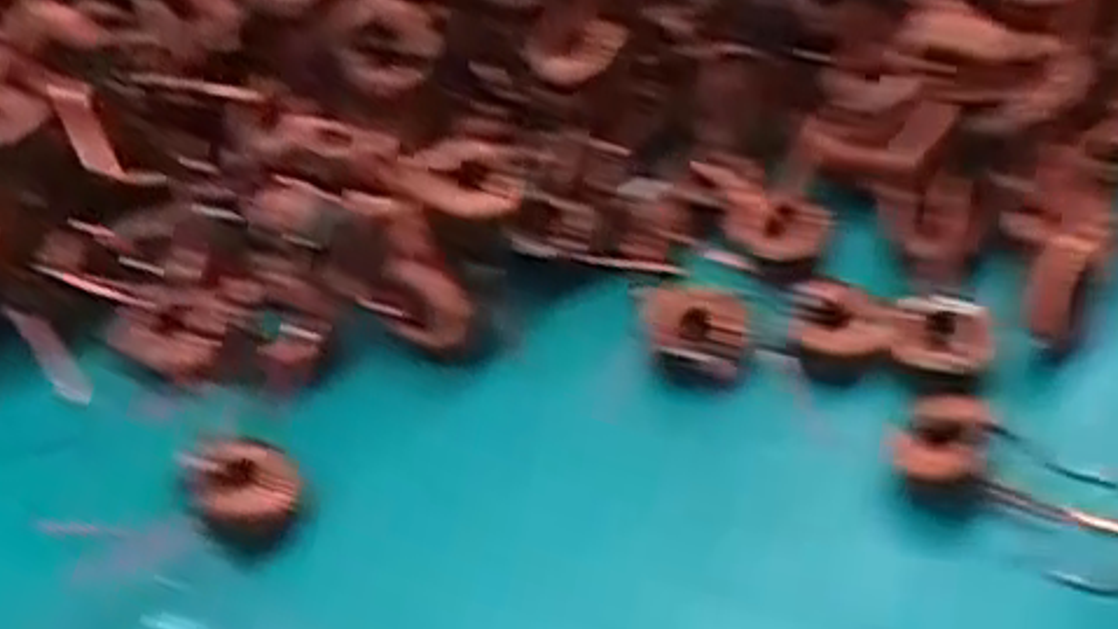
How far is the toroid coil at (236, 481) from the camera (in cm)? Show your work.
Edges: (183, 481), (303, 481)
True span: about 2.8 cm
Span in the image = 303 - 183 = 120 px
Focal length: about 1310 px
Depth = focal length * true span / span in the image = 1310 * 2.8 / 120 = 30.6 cm
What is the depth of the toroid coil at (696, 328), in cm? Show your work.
Edges: (642, 334), (753, 334)
True span: about 2.8 cm
Span in the image = 753 - 642 = 111 px
Depth = focal length * true span / span in the image = 1310 * 2.8 / 111 = 33.0 cm
